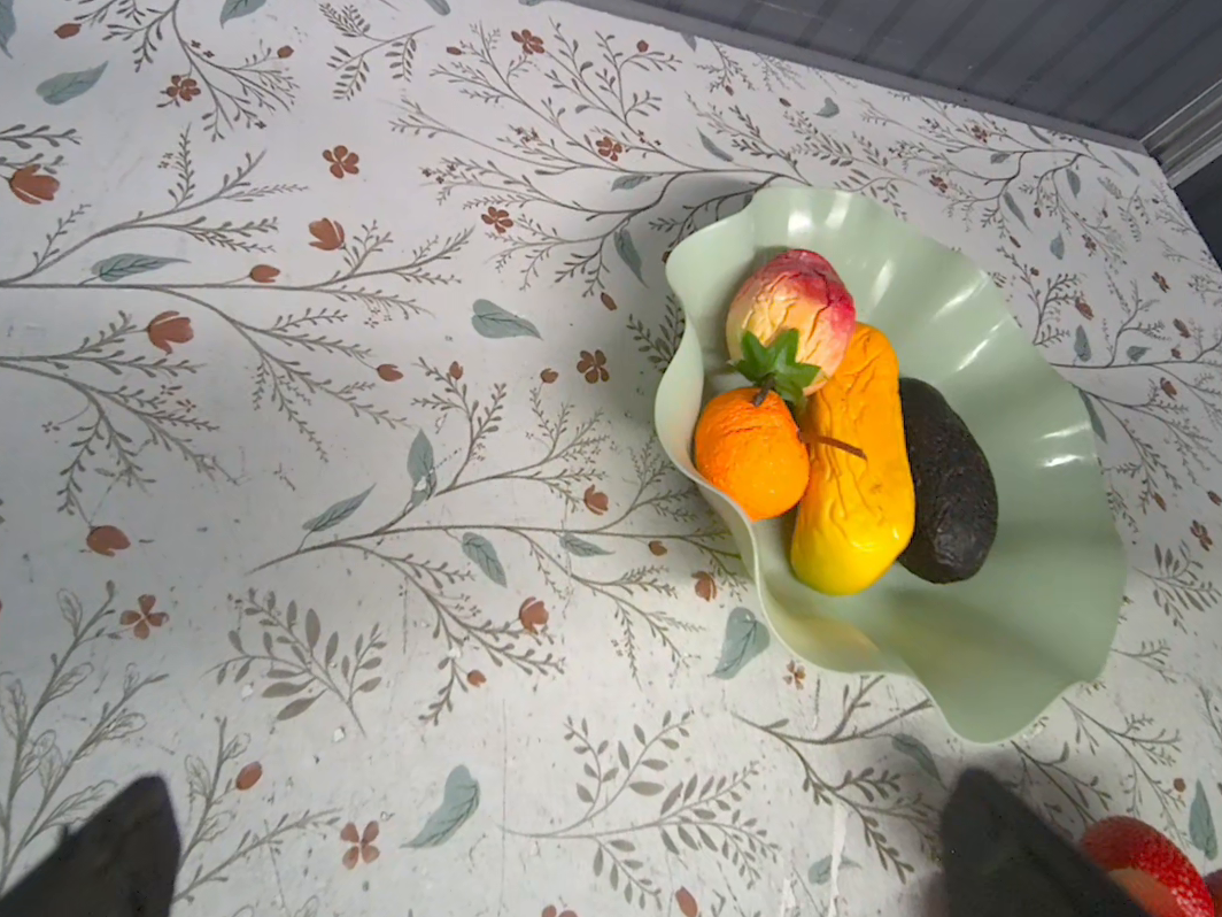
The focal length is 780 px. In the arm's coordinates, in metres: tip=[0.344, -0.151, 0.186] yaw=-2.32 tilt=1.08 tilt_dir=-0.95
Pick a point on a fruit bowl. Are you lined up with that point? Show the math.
Fruit bowl: at (997, 640)
Going straight down, the gripper lands at: (345, 875)
Offset right in the picture ≈ 0.246 m
Offset up in the picture ≈ 0.076 m
Picture right, in the arm's axes = (cos(yaw), sin(yaw)) = (cos(-2.32), sin(-2.32)) = (-0.681, -0.732)
Picture up, in the arm's axes = (-sin(yaw), cos(yaw)) = (0.732, -0.681)
Move = offset right × picture right + offset up × picture up = 0.246 × (-0.681, -0.732) + 0.076 × (0.732, -0.681) = (-0.112, -0.232) m
Goal = tip + move = (0.344, -0.151) + (-0.112, -0.232) = (0.232, -0.383) m
Distance to move = √((-0.112)² + (-0.232)²) = 0.258 m
Lined up (within 0.02 m)? 0.258 ≥ 0.02, so no
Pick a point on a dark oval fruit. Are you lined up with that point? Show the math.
Dark oval fruit: at (959, 501)
Going straight down, the gripper lands at: (345, 875)
Offset right in the picture ≈ 0.227 m
Offset up in the picture ≈ 0.124 m
Picture right, in the arm's axes = (cos(yaw), sin(yaw)) = (cos(-2.32), sin(-2.32)) = (-0.681, -0.732)
Picture up, in the arm's axes = (-sin(yaw), cos(yaw)) = (0.732, -0.681)
Move = offset right × picture right + offset up × picture up = 0.227 × (-0.681, -0.732) + 0.124 × (0.732, -0.681) = (-0.064, -0.251) m
Goal = tip + move = (0.344, -0.151) + (-0.064, -0.251) = (0.280, -0.402) m
Distance to move = √((-0.064)² + (-0.251)²) = 0.259 m
Lined up (within 0.02 m)? 0.259 ≥ 0.02, so no
